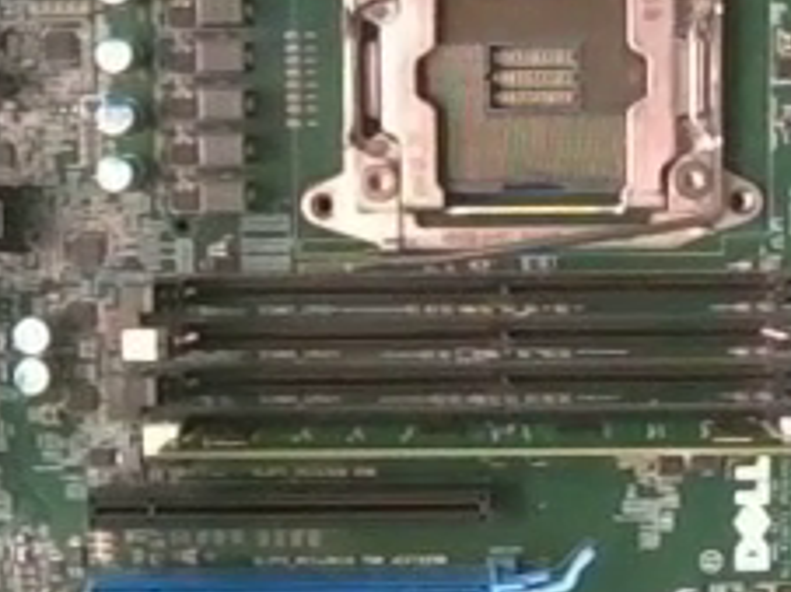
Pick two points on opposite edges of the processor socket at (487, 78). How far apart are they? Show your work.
Actual size ~ 8.4 cm
Opposite edges: (344, 78), (719, 78)
Apparent size = 719 - 344 = 375 px
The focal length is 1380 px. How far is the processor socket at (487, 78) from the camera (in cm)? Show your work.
Distance from the camera = focal length * actual size / apparent size = 1380 * 8.4 / 375 = 30.9 cm
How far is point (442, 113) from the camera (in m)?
0.31
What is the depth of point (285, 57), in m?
0.31
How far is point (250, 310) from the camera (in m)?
0.32
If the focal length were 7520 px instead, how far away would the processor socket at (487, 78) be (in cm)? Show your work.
Distance from the camera = focal length * actual size / apparent size = 7520 * 8.4 / 375 = 168.4 cm
